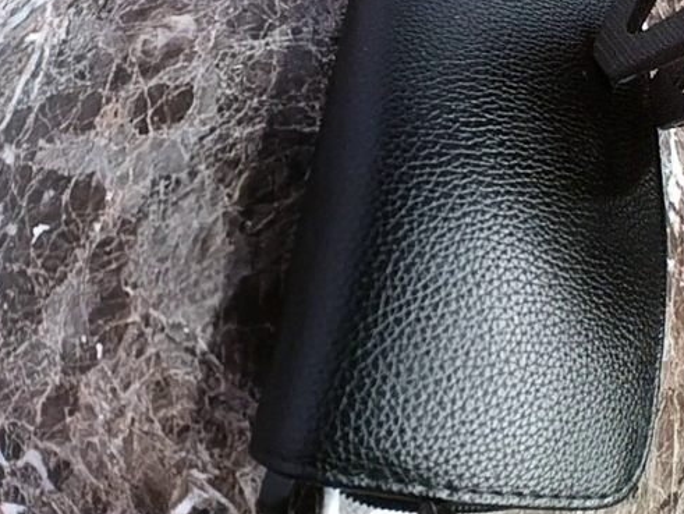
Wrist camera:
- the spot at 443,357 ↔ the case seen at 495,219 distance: 3.3 cm
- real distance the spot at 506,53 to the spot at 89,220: 11.9 cm
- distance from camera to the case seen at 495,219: 10.5 cm
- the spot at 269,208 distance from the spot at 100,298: 5.0 cm
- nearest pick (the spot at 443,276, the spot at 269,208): the spot at 443,276
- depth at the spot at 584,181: 11.3 cm
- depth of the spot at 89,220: 11.2 cm
